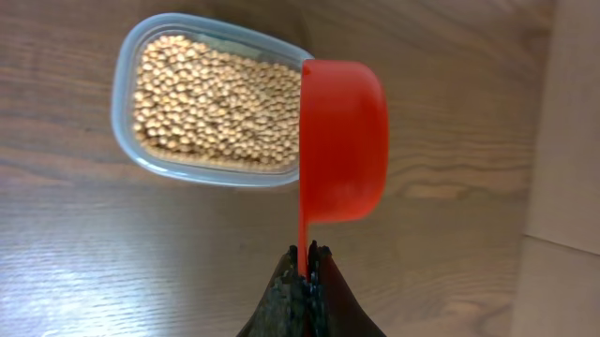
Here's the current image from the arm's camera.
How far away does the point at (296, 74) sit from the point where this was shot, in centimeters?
26.9
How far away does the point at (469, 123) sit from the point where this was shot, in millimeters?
448
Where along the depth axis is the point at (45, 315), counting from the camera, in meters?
0.255
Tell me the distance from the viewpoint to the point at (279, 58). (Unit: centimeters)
25.7
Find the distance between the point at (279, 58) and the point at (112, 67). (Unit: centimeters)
14.3
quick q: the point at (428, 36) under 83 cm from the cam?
Yes
